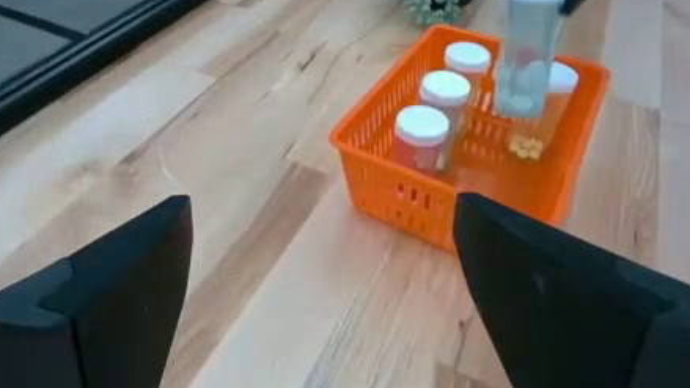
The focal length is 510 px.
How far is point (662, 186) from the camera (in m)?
0.31
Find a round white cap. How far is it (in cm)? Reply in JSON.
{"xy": [444, 84], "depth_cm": 28.4}
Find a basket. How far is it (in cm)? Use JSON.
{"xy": [406, 197], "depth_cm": 25.5}
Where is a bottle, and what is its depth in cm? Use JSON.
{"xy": [423, 123], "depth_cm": 25.8}
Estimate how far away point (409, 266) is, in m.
0.27
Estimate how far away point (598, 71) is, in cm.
30.1
